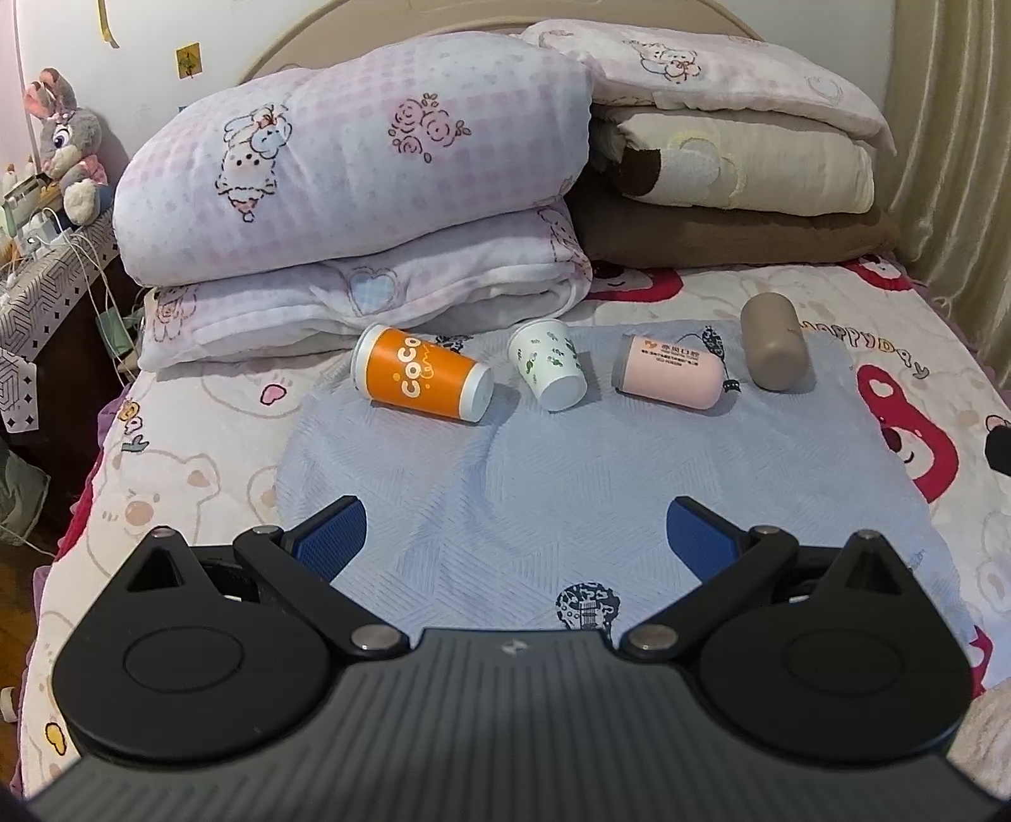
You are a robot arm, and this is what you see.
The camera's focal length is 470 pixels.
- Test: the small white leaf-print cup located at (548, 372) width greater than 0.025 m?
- Yes.
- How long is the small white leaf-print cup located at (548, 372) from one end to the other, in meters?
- 0.101 m.
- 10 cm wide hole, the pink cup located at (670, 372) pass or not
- Yes.
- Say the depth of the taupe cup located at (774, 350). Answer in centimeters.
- 45.5 cm.
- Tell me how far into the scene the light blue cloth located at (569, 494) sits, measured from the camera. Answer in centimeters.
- 42.5 cm.
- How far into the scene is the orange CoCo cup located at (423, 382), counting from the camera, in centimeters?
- 46.4 cm.
